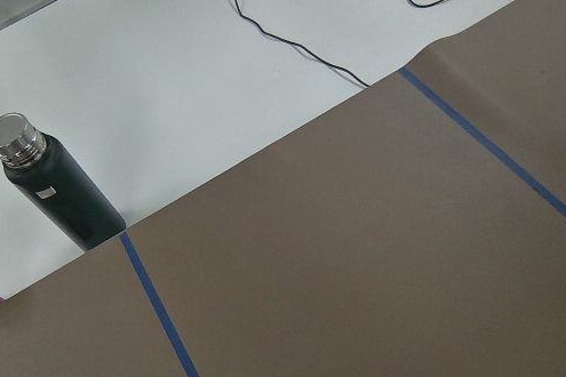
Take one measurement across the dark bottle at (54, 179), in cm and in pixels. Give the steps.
Physical span ≈ 6.5 cm
Opposite edges: (33, 201), (74, 160)
Apparent span = sqrt((74 - 33)^2 + (201 - 160)^2) = 58 px
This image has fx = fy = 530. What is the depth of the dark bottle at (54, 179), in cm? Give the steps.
Distance = focal length * physical span / apparent span = 530 * 6.5 / 58 = 59.4 cm
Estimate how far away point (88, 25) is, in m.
1.013
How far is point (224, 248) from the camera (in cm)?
58.8
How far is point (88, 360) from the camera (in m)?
0.551
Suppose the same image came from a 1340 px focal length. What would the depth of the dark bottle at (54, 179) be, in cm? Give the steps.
Distance = focal length * physical span / apparent span = 1340 * 6.5 / 58 = 150.2 cm
